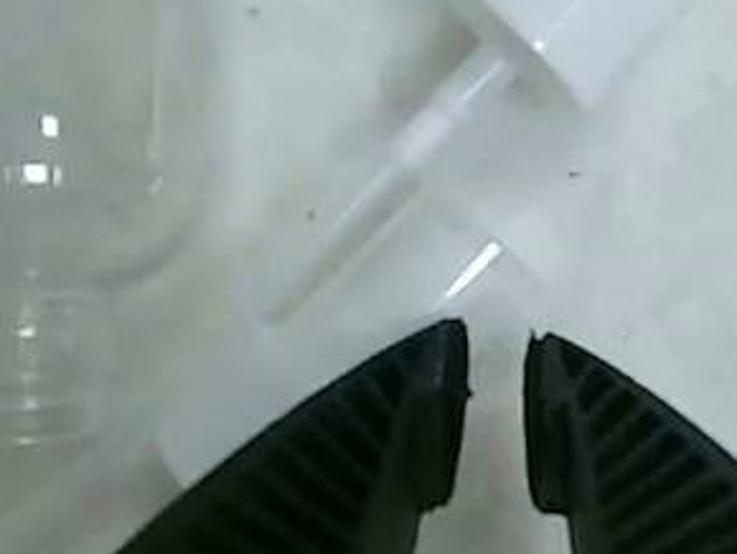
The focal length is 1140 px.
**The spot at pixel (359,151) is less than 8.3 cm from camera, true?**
No.

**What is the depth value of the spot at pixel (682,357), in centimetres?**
14.3 cm.

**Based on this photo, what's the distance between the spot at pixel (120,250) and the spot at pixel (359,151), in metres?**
0.033 m.

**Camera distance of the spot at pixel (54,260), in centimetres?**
15.4 cm.

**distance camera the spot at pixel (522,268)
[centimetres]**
14.6 cm.

